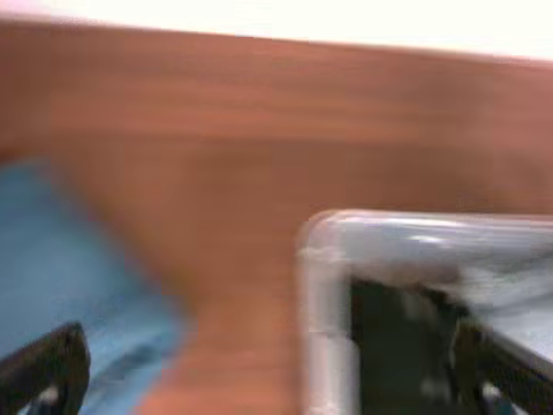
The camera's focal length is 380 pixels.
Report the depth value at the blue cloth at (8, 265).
Approximately 325 millimeters.
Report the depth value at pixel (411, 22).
Approximately 486 millimeters.
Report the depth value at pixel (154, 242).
Approximately 397 millimeters.
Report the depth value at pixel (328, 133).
Approximately 455 millimeters.
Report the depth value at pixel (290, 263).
Approximately 405 millimeters.
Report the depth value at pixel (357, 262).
Approximately 397 millimeters.
